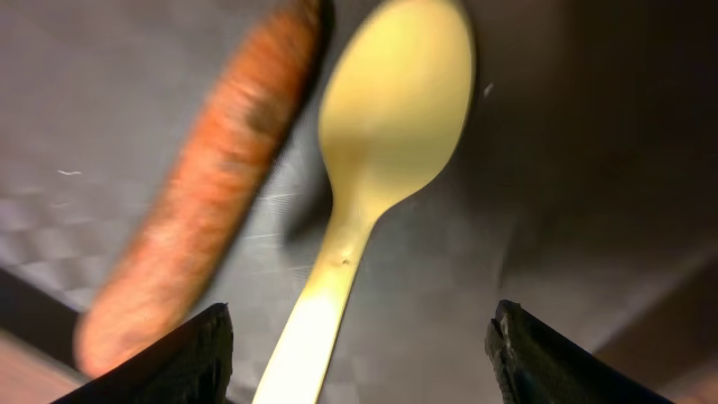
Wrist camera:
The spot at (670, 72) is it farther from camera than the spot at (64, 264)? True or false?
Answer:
False.
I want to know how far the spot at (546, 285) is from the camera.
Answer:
106 millimetres.
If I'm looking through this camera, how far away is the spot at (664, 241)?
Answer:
98 millimetres.
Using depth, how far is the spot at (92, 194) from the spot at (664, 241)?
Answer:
168 millimetres.
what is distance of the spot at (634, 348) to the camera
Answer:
109 millimetres.
